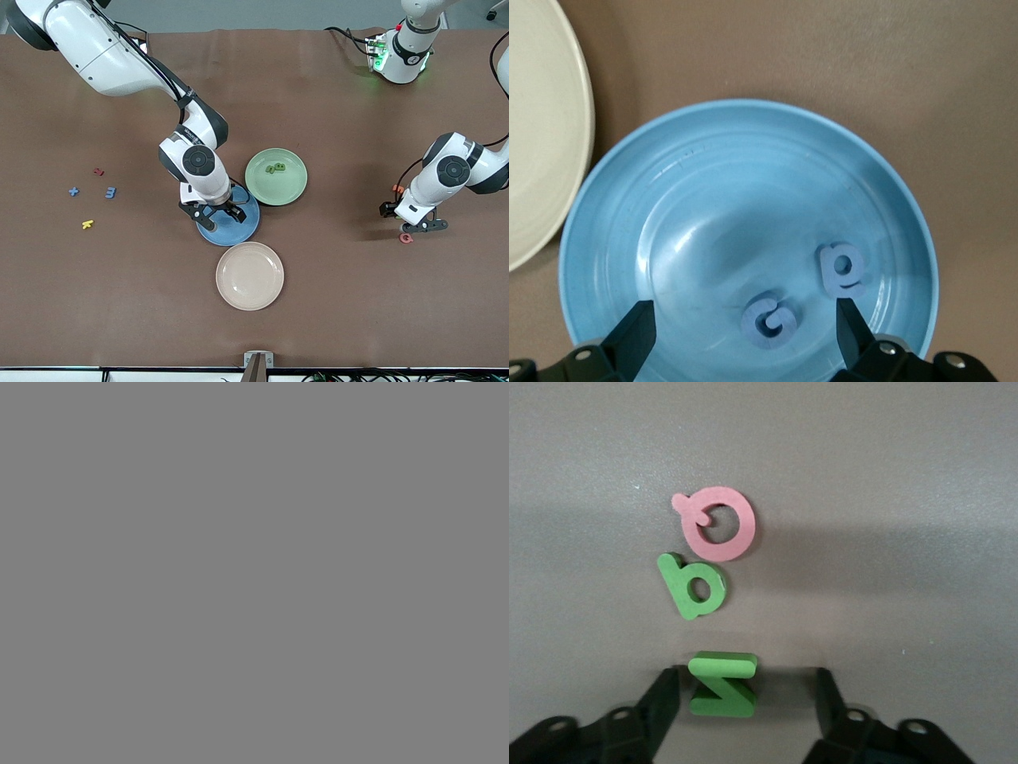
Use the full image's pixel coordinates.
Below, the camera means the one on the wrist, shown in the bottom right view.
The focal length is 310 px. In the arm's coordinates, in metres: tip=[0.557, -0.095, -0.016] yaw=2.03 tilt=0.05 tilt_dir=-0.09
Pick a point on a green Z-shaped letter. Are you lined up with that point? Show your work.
Green Z-shaped letter: at (722, 684)
Where the gripper would land: (746, 692)
Offset right in the image ≈ -0.009 m
Offset up in the image ≈ 0.012 m
Image right, in the arm's axes = (cos(yaw), sin(yaw)) = (cos(2.03), sin(2.03)) = (-0.443, 0.896)
Image up, in the arm's axes = (-sin(yaw), cos(yaw)) = (-0.896, -0.443)
Move = offset right × image right + offset up × image up = -0.009 × (-0.443, 0.896) + 0.012 × (-0.896, -0.443) = (-0.007, -0.013) m
New position = tip + move = (0.557, -0.095) + (-0.007, -0.013) = (0.550, -0.108) m
Length of the move = √((-0.007)² + (-0.013)²) = 0.015 m
Lined up (within 0.02 m)? 0.015 < 0.02, so yes
